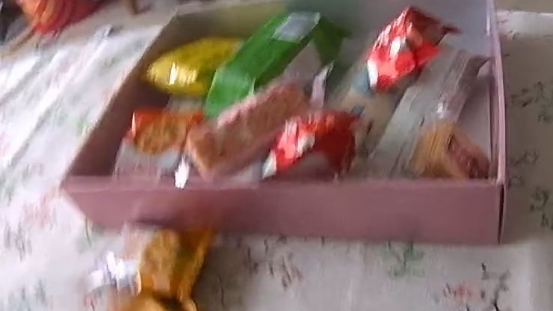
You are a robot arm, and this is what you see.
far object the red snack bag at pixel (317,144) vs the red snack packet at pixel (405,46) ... The red snack packet
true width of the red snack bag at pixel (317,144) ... 4.0 cm
